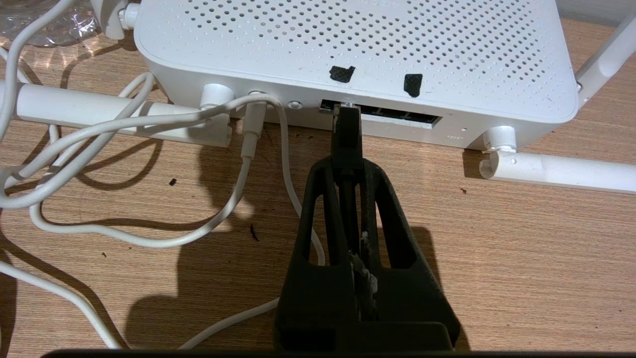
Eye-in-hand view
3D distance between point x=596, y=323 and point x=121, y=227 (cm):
21.9
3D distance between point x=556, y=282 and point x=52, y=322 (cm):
21.8
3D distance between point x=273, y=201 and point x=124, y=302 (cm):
7.2
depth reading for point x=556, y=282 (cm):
15.1
